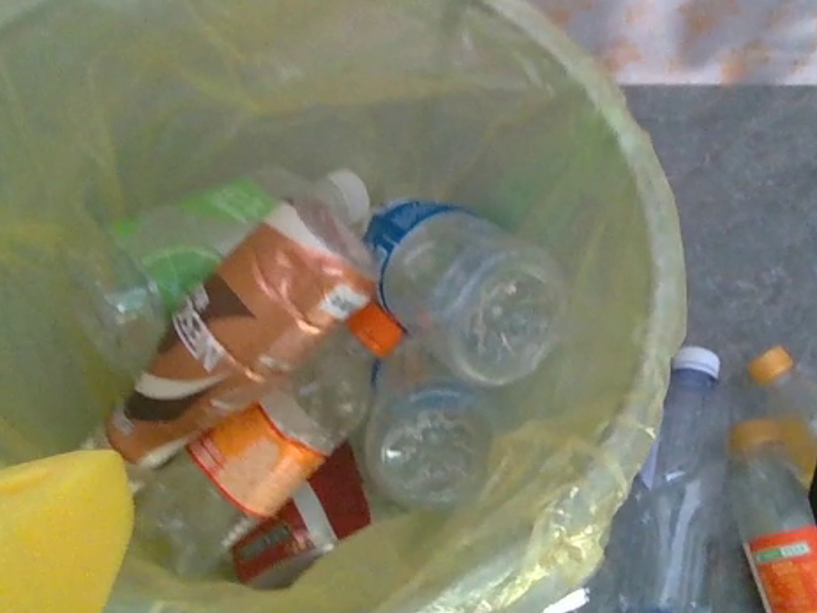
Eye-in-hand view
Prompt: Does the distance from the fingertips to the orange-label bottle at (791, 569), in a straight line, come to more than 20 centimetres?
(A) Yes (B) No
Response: (A) Yes

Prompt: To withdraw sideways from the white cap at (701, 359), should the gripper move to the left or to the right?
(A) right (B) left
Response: (B) left

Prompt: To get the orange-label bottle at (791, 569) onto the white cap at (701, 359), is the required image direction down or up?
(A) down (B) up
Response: (B) up

